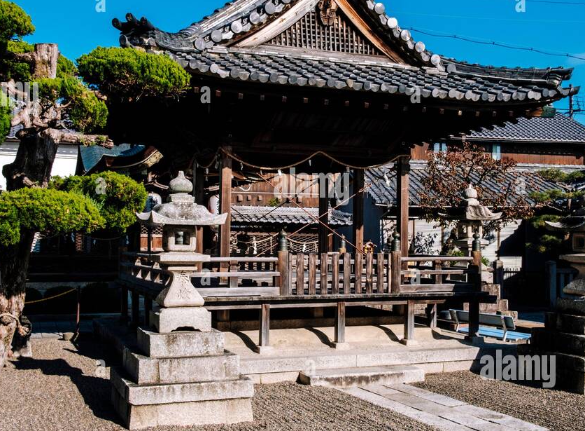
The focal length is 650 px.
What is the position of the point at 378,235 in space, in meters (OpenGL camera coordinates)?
(3.65, -0.83, -27.48)

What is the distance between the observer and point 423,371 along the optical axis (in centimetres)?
1106

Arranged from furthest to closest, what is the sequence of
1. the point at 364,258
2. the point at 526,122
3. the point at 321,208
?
the point at 526,122
the point at 321,208
the point at 364,258

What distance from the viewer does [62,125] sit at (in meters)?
8.46

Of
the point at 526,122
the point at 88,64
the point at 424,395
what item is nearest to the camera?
the point at 88,64

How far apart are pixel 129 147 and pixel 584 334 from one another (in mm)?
19595

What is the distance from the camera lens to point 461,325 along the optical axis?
16770 mm

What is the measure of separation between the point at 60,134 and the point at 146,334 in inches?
110

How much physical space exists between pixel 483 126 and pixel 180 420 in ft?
28.1

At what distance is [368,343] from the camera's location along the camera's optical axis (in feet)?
38.6

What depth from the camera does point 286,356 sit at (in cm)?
1067

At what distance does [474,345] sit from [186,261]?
6.21 meters

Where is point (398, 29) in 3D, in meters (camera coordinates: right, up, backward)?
(2.13, 3.72, -13.10)

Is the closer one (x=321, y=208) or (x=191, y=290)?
(x=191, y=290)

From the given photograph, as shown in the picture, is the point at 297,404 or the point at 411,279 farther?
the point at 411,279

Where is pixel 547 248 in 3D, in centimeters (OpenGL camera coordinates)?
(934, -120, -2370)

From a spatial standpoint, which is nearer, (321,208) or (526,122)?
(321,208)

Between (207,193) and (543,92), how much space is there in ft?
27.6

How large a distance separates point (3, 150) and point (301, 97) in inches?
989

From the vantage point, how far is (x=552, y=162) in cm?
3525

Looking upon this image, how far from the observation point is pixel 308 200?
28683 mm

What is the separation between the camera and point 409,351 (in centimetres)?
1128

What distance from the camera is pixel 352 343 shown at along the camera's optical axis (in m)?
11.7
